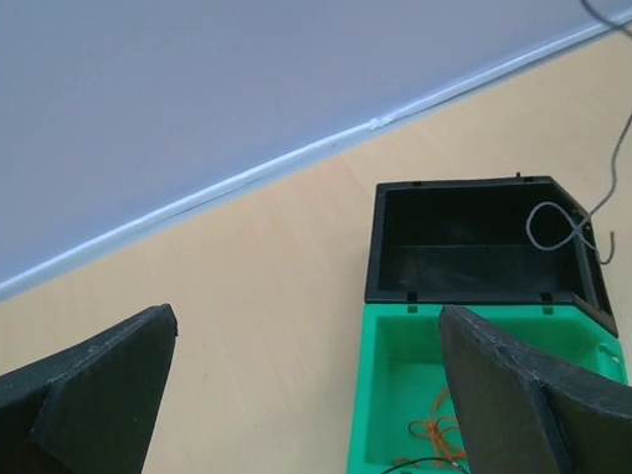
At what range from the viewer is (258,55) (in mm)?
491

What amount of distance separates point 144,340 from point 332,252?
1.169ft

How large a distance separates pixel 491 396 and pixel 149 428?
0.292 feet

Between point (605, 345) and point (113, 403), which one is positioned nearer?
point (113, 403)

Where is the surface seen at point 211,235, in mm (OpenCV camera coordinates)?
(-112, -2, 527)

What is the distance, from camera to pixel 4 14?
0.388 meters

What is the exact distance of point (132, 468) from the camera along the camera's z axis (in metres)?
0.117

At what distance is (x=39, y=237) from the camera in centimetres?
53.9

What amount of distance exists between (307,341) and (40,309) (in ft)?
0.977

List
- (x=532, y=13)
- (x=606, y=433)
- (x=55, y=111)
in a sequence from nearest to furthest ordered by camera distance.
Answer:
(x=606, y=433) < (x=55, y=111) < (x=532, y=13)

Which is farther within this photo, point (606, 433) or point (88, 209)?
point (88, 209)

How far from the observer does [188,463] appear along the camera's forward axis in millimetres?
375

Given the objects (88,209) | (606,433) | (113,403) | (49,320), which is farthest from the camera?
(88,209)

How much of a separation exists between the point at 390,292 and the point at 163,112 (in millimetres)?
303

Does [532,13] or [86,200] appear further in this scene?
[532,13]

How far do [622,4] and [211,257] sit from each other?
0.606 metres

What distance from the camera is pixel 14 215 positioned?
0.509 meters

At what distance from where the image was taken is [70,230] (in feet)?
1.797

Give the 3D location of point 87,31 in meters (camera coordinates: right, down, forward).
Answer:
(-0.192, -0.173, 0.418)

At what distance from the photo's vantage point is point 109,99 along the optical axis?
46.6cm

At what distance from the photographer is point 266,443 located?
0.372 metres

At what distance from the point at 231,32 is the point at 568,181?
35.4cm

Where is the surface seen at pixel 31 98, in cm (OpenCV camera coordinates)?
(-25.2, -12.2, 43.8)
